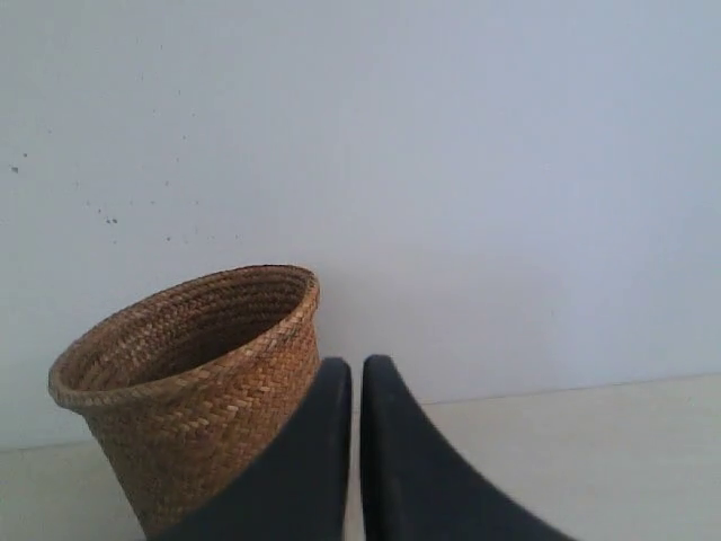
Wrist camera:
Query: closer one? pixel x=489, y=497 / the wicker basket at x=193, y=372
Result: Pixel x=489, y=497.
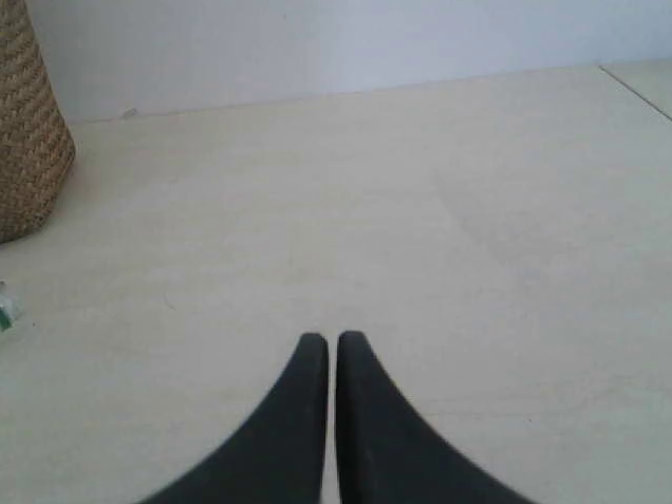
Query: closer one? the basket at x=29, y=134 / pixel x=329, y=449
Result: Pixel x=329, y=449.
